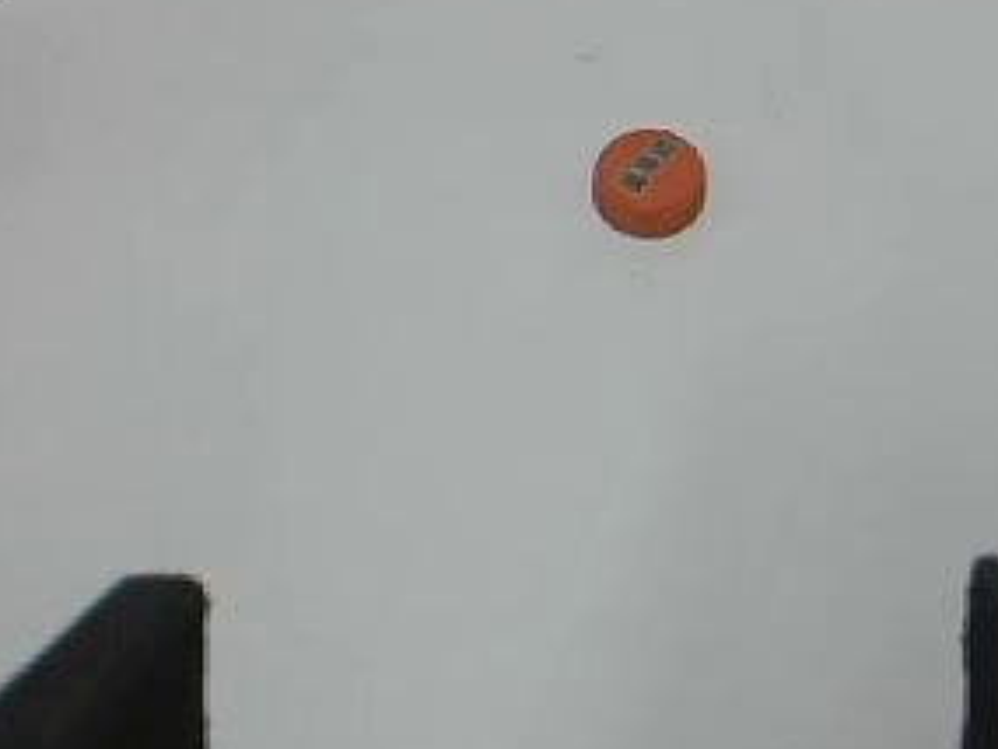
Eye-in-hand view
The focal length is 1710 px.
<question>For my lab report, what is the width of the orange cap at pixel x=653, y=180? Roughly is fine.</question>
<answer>3 centimeters</answer>
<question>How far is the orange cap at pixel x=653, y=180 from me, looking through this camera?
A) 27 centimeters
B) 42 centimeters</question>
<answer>B</answer>
